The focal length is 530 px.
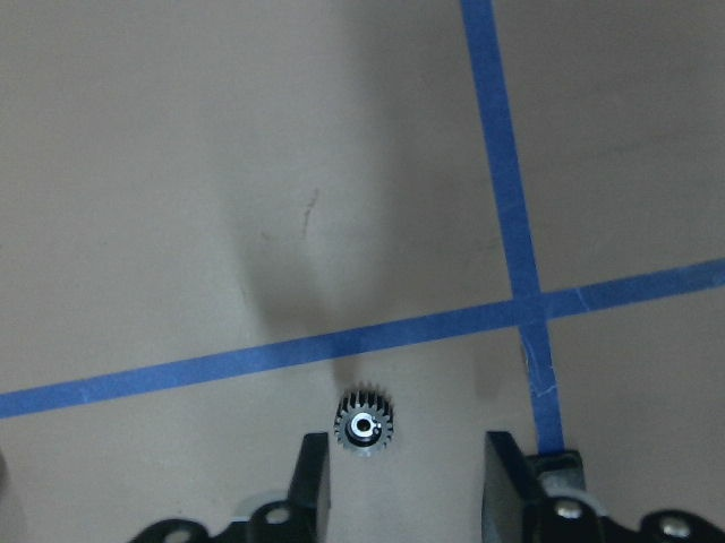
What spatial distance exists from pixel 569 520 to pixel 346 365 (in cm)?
10.4

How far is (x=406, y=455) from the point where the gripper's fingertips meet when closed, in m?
0.04

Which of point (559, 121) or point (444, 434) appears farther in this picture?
point (444, 434)

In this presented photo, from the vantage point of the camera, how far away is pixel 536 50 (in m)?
0.18

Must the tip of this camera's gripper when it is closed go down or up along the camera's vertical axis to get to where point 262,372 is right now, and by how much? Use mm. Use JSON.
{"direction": "up", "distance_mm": 20}

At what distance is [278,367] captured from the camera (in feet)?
0.65

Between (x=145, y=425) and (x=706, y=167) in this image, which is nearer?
(x=706, y=167)

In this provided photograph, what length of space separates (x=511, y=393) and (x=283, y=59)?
5.72 inches

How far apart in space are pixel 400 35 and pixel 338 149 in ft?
0.14

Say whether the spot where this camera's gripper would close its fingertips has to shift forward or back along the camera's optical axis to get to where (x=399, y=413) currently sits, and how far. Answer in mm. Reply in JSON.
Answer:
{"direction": "forward", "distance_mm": 40}

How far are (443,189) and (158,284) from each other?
11.0 centimetres

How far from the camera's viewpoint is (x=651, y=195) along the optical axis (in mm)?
183

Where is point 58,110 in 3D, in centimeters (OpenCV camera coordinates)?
(-10.8, -5.8, 18.4)

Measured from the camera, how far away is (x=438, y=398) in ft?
0.65

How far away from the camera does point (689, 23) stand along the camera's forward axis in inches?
6.81

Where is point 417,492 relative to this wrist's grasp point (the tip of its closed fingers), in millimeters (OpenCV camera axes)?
(8, 28, 45)

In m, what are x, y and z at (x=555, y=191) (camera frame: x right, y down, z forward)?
(0.067, -0.029, 0.184)

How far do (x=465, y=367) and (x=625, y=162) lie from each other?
92mm

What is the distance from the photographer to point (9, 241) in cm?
19.3

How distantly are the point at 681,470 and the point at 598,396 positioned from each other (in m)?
0.04

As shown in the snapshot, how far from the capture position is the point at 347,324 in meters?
0.20

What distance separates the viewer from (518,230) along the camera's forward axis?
0.19 meters

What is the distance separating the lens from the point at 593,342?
0.632ft

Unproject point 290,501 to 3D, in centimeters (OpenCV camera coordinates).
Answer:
(-1.7, 5.1, 11.7)

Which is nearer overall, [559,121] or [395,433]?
[559,121]
